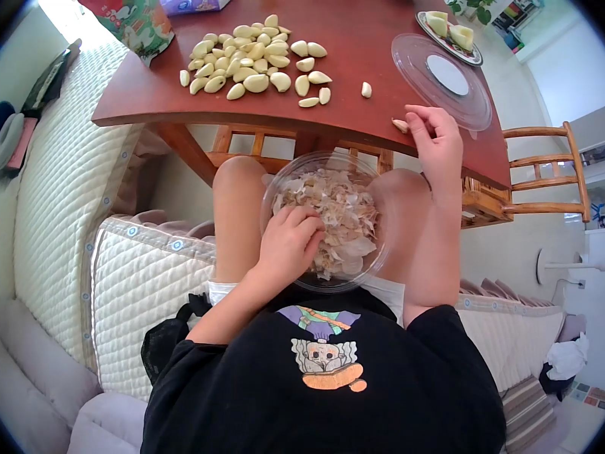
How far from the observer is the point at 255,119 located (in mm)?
334

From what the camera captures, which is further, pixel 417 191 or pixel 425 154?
pixel 417 191

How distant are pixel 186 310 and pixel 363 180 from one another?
1.562 feet

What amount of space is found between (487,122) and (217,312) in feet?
1.929

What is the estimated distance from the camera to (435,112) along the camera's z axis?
23.7 centimetres

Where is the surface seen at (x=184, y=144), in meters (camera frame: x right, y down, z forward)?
(-0.273, -0.193, 0.468)

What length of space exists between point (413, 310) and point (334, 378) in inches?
7.62

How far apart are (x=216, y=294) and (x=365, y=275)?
0.298 metres

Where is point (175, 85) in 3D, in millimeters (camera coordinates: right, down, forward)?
(-187, -211, 259)

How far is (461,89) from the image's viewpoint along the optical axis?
29.5 centimetres

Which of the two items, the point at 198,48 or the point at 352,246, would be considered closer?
the point at 198,48

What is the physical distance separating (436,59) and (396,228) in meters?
0.350

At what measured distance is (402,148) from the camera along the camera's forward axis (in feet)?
0.958

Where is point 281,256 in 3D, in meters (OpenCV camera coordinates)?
(-0.030, 0.040, 0.317)

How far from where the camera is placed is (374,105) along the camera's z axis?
28.2 centimetres

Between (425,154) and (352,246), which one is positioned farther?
(352,246)

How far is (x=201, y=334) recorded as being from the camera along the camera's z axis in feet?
1.021

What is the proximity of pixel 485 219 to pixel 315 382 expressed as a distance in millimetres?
1036

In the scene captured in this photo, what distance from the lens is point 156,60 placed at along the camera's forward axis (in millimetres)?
262

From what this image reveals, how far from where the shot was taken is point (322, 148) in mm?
402

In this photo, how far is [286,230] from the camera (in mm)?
332
